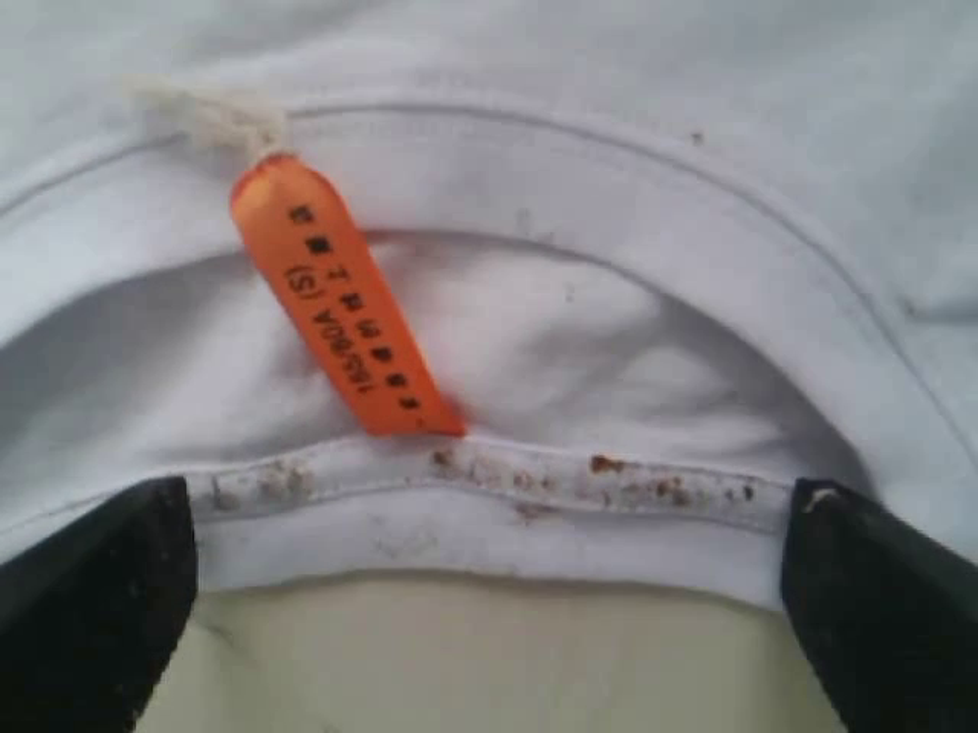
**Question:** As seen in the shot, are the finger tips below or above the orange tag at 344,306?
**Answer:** below

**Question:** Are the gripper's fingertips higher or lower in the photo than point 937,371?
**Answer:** lower

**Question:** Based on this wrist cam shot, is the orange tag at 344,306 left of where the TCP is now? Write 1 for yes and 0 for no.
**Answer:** 1

